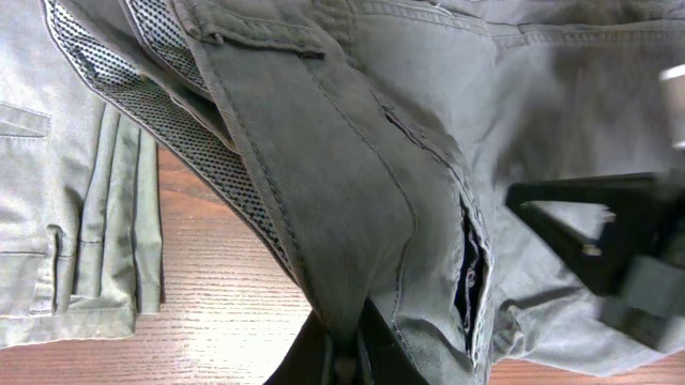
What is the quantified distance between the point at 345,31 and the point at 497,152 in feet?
0.468

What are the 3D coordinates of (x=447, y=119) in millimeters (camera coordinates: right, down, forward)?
(75, -54, 256)

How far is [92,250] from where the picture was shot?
0.210 meters

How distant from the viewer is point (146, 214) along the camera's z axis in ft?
0.747

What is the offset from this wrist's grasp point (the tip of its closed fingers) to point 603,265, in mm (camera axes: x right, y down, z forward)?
(139, 5, 89)

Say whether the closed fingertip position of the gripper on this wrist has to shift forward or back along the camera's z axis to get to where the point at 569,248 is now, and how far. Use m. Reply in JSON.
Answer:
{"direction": "forward", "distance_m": 0.107}

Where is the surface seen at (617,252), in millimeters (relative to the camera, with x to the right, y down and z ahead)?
(141, 31, 179)

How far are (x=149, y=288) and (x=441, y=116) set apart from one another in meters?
0.233

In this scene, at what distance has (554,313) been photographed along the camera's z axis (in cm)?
26.8

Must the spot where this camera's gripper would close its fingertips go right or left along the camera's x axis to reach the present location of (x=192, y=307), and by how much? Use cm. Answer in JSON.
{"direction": "left", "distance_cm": 10.6}

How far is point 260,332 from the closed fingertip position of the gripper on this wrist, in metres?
0.180

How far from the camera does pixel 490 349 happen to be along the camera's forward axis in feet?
0.845

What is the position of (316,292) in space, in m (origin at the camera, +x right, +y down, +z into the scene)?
(-0.008, 0.026, 0.089)

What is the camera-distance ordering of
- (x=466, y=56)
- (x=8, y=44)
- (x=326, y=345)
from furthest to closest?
(x=466, y=56)
(x=8, y=44)
(x=326, y=345)

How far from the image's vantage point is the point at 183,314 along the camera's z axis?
0.240 meters

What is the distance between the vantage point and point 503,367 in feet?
0.930

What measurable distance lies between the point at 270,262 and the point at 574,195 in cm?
19.8

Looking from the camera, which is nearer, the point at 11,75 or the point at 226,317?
the point at 11,75

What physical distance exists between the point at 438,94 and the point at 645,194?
0.138 meters

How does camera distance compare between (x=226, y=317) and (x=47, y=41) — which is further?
(x=226, y=317)

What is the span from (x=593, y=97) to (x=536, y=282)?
155 millimetres

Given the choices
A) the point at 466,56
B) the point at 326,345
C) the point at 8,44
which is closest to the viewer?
the point at 326,345

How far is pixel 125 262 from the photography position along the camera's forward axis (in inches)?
8.59

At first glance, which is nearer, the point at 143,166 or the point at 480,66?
the point at 143,166

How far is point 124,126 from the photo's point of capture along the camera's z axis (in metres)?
0.212

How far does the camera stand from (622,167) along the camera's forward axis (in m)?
0.282

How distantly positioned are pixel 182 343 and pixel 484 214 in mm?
236
